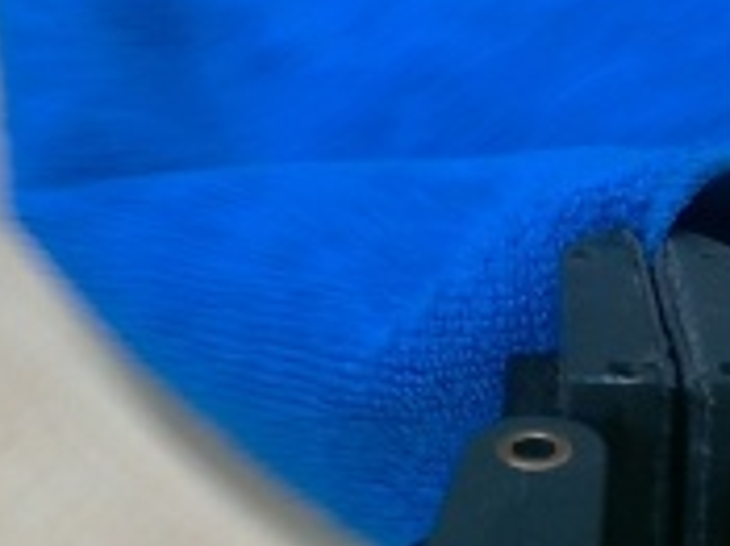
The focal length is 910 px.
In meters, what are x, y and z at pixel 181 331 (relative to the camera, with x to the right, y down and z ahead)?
(-0.031, 0.010, 0.172)

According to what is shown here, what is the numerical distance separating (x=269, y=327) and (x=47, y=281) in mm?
102

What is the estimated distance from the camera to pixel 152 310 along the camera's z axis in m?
0.177

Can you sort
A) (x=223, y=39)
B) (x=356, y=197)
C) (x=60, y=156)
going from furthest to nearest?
(x=223, y=39)
(x=60, y=156)
(x=356, y=197)

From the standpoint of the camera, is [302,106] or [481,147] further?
[302,106]

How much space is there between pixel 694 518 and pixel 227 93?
202mm

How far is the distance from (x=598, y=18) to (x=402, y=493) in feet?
0.454

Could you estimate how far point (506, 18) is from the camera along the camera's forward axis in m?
0.230

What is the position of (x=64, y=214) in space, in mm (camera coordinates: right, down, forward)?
(-59, -12, 201)

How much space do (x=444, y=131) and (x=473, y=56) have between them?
2.5 cm

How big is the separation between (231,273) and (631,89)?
98mm

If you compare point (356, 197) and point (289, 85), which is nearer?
point (356, 197)

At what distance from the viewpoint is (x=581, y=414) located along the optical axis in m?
0.075

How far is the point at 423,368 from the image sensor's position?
0.407 feet

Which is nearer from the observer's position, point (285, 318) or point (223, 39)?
point (285, 318)

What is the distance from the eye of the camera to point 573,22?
0.220 metres

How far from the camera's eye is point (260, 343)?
0.156m

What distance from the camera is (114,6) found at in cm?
25.8

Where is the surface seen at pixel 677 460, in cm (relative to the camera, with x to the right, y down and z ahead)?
(2.7, 1.6, 7.6)

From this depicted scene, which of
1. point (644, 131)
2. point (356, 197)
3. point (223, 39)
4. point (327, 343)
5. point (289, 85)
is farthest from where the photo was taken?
point (223, 39)

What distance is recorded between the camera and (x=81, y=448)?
0.673 ft

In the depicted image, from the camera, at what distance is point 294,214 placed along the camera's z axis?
170 millimetres
